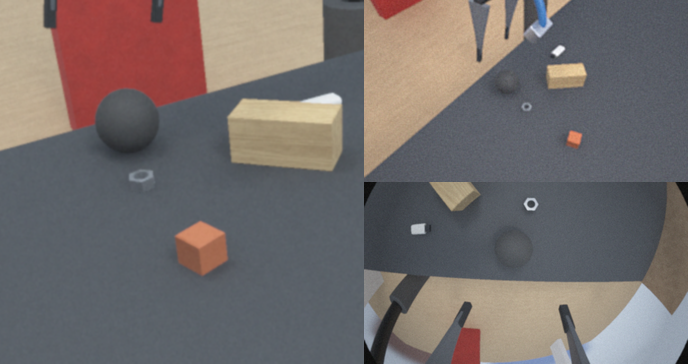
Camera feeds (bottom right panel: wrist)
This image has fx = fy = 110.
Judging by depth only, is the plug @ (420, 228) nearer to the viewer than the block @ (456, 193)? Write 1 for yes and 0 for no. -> 0
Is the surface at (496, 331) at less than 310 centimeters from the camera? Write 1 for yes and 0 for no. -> 1
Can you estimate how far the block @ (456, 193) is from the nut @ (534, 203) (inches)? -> 4.4 inches
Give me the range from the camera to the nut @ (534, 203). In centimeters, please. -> 14.3 centimeters
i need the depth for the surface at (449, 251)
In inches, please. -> 6.3 inches
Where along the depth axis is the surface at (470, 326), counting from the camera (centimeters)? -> 135.6 centimeters
